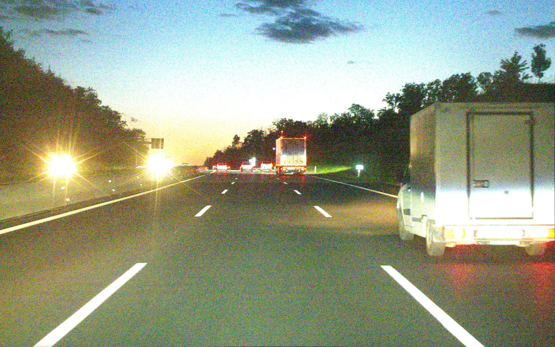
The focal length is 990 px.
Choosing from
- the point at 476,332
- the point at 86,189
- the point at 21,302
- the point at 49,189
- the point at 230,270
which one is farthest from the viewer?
the point at 86,189

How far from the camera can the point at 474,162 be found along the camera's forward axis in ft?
44.0

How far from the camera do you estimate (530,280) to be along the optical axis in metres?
12.6

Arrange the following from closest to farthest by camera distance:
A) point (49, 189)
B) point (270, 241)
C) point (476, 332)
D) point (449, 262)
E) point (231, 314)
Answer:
point (476, 332)
point (231, 314)
point (449, 262)
point (270, 241)
point (49, 189)

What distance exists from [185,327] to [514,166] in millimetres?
6273

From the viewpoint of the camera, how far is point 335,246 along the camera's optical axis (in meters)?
17.1

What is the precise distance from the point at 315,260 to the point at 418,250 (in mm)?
2426

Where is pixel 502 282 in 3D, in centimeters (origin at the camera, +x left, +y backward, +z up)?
(-279, -1220, -138)

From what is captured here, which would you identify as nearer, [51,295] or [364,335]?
[364,335]

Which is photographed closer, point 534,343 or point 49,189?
point 534,343

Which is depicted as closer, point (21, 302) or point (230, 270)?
point (21, 302)

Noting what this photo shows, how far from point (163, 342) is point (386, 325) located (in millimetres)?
2073

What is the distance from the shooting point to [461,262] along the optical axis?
14044mm

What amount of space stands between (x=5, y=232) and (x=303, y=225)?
21.5ft

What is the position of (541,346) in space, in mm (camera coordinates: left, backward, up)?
(-2148, -8010, -1420)

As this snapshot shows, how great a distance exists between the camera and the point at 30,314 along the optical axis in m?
9.66

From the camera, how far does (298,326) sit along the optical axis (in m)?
8.93

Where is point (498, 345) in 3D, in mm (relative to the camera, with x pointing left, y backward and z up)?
(-1822, -8085, -1425)

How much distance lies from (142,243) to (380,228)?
6145 mm

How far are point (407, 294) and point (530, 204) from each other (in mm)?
3138

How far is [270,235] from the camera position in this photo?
19.3m

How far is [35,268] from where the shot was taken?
1344cm

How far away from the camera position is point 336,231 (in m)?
20.9
